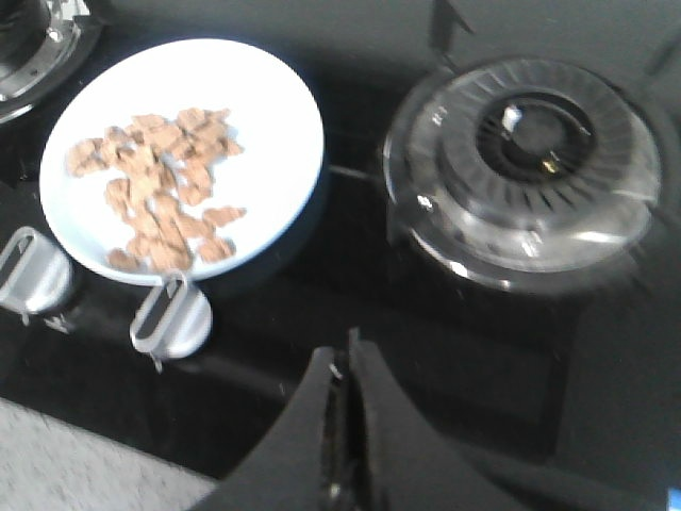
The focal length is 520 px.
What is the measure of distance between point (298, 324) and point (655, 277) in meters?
0.210

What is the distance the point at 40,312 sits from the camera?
33.1 centimetres

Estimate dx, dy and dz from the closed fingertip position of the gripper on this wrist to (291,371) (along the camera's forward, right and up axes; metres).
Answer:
(0.186, -0.030, -0.042)

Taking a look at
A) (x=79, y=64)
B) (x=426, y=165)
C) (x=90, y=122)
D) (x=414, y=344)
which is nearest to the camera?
(x=414, y=344)

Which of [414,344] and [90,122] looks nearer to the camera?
[414,344]

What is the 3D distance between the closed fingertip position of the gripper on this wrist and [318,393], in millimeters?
27

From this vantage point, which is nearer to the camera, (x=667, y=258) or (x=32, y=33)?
(x=667, y=258)

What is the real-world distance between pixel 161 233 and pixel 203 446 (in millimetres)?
133

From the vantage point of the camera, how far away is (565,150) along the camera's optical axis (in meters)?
0.317

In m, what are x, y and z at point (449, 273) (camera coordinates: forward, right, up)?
(0.319, 0.068, -0.018)

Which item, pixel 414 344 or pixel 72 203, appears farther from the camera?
pixel 72 203

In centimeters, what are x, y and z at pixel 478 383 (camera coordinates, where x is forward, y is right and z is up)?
(29.1, 7.8, -7.8)

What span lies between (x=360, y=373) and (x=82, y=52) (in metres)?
0.413

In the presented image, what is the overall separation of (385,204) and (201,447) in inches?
7.15

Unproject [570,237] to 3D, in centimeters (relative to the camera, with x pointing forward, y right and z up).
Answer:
(31.4, 13.9, 0.3)

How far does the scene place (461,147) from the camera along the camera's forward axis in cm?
31.9

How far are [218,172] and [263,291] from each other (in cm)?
9.2

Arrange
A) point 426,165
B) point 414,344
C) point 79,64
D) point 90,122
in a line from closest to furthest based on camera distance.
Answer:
point 414,344
point 426,165
point 90,122
point 79,64

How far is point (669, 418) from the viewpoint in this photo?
275 millimetres

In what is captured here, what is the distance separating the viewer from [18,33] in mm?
393

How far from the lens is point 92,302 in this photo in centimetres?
33.1

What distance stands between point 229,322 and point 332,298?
0.064 meters

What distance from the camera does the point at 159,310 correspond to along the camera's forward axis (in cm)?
28.4

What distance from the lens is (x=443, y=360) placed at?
29.8 cm

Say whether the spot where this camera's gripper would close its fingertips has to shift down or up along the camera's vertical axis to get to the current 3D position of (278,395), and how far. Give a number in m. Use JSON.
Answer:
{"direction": "down", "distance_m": 0.054}

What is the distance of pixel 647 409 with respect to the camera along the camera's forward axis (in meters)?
0.278

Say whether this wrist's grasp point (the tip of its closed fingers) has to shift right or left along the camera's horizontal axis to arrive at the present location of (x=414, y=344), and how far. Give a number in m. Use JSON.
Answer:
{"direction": "right", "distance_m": 0.042}
